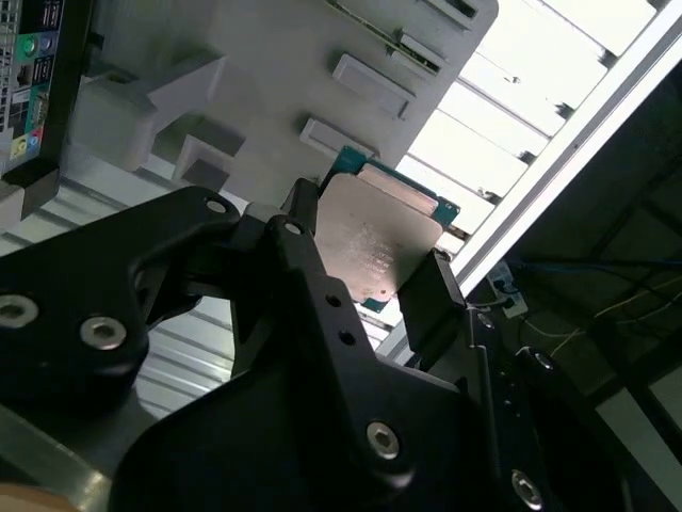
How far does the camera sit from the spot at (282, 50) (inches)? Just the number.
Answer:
11.0
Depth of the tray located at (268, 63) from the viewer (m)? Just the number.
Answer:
0.284
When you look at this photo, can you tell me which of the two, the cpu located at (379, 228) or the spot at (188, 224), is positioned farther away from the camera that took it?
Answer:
cpu located at (379, 228)
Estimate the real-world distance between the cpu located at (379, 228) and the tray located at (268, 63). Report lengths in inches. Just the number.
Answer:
7.8
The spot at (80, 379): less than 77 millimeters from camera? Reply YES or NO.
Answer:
YES
